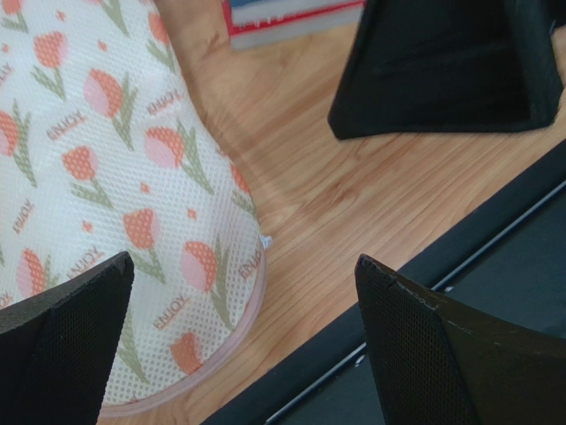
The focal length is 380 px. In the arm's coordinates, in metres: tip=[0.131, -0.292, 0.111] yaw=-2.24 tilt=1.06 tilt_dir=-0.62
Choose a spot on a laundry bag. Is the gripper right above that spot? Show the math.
Laundry bag: at (46, 120)
Where the gripper would land: (253, 271)
Error right in the picture ≈ -0.119 m
Error up in the picture ≈ 0.086 m
Picture right, in the arm's axes = (cos(yaw), sin(yaw)) = (cos(-2.24), sin(-2.24)) = (-0.620, -0.784)
Picture up, in the arm's axes = (-sin(yaw), cos(yaw)) = (0.784, -0.620)
Move = error right * picture right + error up * picture up = -0.119 * (-0.620, -0.784) + 0.086 * (0.784, -0.620) = (0.141, 0.040) m
New position = tip + move = (0.131, -0.292) + (0.141, 0.040) = (0.272, -0.252) m
Distance to move = sqrt(0.141^2 + 0.040^2) = 0.147 m
Lined up (within 0.02 m)? 0.147 >= 0.02, so no
